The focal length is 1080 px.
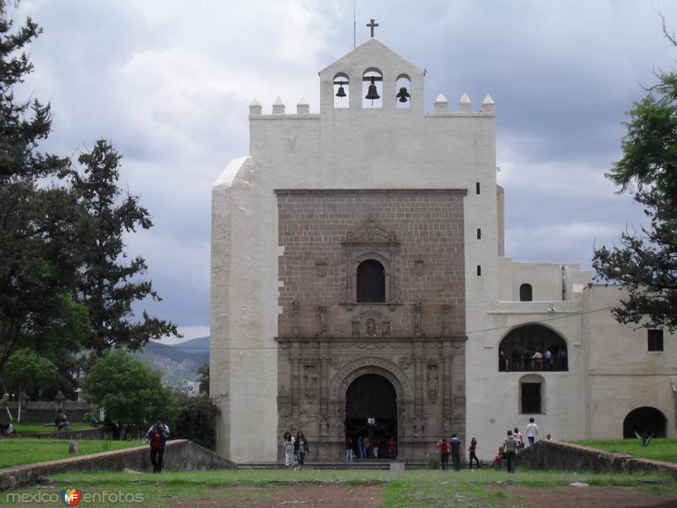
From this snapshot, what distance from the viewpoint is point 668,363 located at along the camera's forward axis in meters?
36.5

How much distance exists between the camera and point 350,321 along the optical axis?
122 feet

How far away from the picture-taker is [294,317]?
37156 mm

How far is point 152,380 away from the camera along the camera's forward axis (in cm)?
3694

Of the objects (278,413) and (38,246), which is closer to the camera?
(38,246)

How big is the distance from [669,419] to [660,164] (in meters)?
21.6

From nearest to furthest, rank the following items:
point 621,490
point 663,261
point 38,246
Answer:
point 621,490 < point 38,246 < point 663,261

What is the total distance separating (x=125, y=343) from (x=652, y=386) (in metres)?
22.4

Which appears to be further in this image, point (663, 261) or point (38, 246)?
point (663, 261)

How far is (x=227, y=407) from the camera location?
120 feet

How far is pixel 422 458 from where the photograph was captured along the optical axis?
119ft

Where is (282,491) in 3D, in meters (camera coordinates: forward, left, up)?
(16.62, 0.87, -3.65)

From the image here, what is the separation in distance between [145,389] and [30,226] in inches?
620

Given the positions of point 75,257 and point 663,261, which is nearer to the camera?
point 75,257

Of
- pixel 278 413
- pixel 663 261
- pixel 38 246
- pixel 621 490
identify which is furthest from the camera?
pixel 278 413

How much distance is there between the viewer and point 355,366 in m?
37.1

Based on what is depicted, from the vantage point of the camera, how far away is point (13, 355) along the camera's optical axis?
4688 centimetres

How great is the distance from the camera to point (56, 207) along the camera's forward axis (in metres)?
21.6

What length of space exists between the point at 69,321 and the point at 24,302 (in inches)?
601

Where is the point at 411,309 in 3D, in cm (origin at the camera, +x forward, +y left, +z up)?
(3725, -253, -191)

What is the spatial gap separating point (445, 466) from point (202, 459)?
6675mm

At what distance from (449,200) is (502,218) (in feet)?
20.4

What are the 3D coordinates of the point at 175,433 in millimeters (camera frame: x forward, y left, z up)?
(36438, 5497, -6040)
